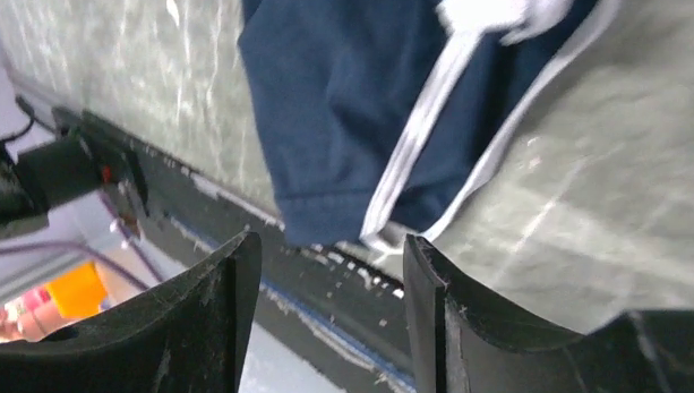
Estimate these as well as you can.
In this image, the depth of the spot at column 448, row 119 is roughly 6.1 inches.
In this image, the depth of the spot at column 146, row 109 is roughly 14.4 inches.
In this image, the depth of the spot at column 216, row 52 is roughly 10.2 inches.
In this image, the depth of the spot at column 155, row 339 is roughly 2.9 inches.
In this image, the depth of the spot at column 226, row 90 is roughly 10.5 inches.
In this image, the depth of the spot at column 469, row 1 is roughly 4.4 inches.
